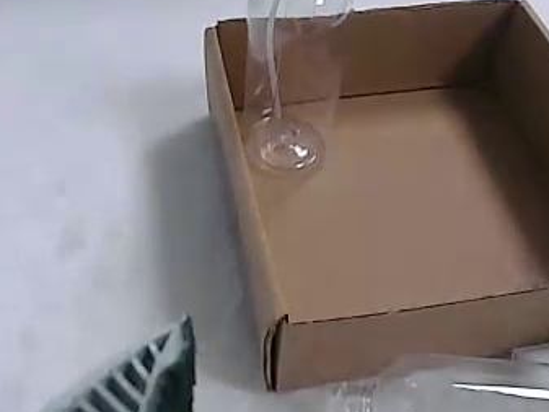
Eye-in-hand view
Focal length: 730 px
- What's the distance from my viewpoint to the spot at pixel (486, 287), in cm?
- 31.1 cm
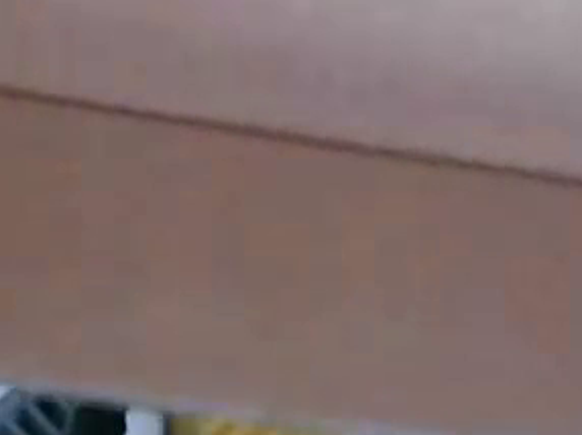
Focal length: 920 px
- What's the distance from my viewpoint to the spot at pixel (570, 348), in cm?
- 8.2 cm
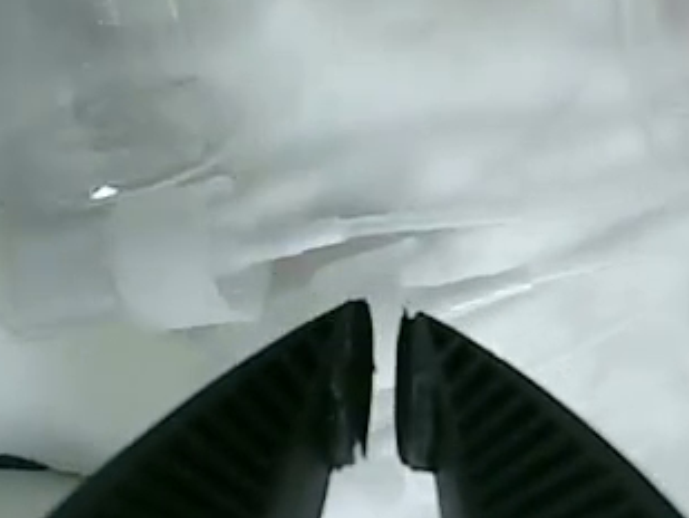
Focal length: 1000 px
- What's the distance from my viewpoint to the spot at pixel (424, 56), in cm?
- 14.8 cm
